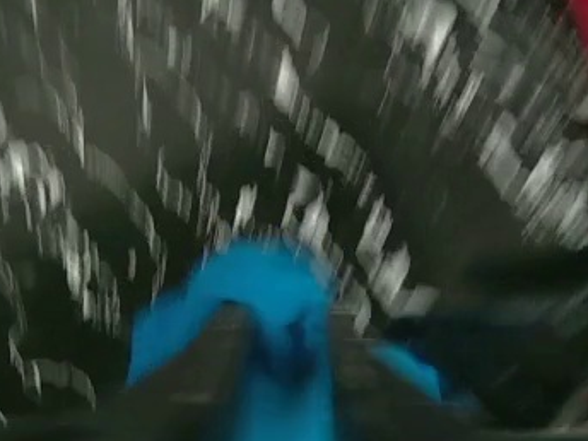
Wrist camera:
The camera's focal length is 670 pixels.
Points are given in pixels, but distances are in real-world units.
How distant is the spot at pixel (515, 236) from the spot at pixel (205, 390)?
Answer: 397 mm
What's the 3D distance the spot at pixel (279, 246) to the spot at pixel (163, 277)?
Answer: 77 mm
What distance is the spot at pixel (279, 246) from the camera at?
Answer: 435 mm
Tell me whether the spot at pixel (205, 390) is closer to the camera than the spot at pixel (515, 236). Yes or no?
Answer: yes
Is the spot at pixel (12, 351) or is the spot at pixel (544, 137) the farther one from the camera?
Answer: the spot at pixel (544, 137)
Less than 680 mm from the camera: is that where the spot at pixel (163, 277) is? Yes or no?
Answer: yes
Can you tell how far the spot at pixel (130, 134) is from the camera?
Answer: 450 mm
